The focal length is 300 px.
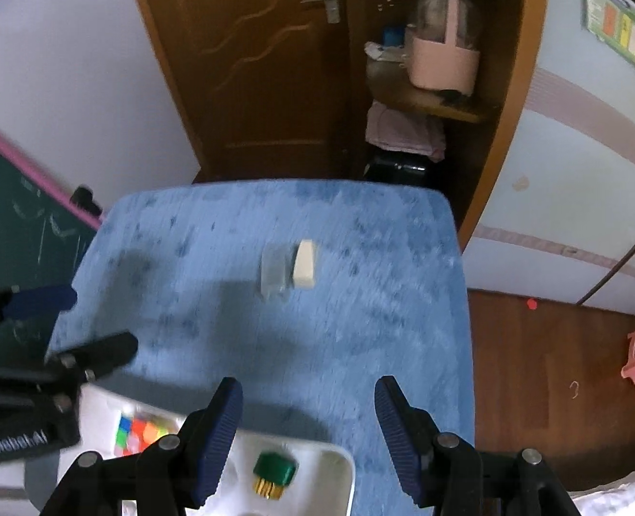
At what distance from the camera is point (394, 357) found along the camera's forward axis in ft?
1.011

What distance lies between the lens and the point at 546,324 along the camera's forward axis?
955mm

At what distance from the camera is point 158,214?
48.8 cm

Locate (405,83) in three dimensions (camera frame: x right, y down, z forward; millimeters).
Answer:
(233, -481, 682)

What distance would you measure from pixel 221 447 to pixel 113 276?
1.513 ft

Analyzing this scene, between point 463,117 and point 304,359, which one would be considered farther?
point 463,117

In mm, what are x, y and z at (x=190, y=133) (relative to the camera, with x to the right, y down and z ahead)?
(-641, -674, 1358)

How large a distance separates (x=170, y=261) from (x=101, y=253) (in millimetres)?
183

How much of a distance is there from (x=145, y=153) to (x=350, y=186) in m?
1.058

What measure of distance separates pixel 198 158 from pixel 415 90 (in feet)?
4.060

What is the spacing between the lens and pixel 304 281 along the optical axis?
351 millimetres

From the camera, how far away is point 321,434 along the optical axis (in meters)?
0.265

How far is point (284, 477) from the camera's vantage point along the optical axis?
21.2 cm

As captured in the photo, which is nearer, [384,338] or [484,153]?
[384,338]

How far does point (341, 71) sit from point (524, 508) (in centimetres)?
130.6

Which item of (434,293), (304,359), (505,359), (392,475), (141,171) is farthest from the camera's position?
(141,171)

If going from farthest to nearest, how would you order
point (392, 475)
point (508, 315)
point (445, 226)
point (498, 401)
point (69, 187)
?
point (508, 315) > point (498, 401) > point (69, 187) > point (445, 226) > point (392, 475)

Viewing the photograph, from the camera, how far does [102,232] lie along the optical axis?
0.486 meters

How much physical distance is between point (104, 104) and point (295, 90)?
78.2 cm

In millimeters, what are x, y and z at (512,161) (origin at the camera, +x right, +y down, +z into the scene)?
(473, -258, 592)

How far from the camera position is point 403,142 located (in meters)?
0.884

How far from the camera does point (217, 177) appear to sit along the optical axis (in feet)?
5.237
